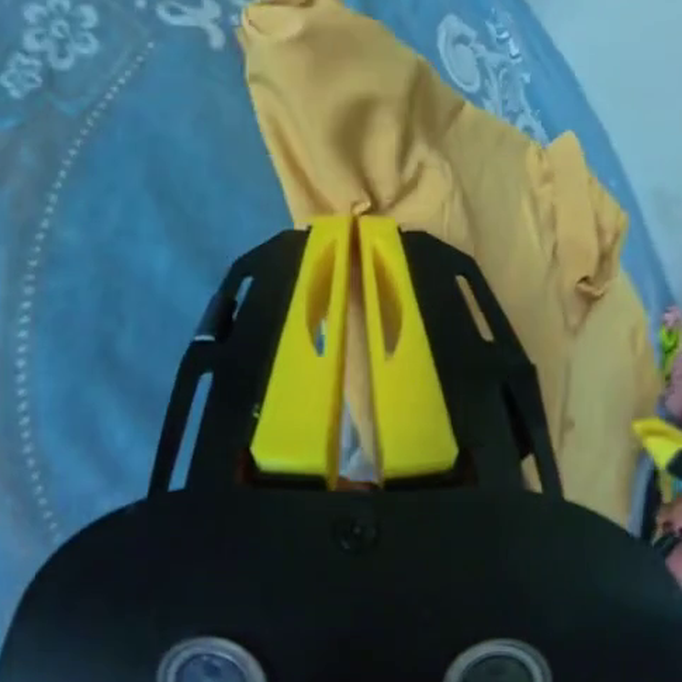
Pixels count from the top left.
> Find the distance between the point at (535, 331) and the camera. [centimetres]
about 28.3 centimetres
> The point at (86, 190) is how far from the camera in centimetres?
about 10.7 centimetres
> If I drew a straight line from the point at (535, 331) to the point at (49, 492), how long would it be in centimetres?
about 30.1 centimetres
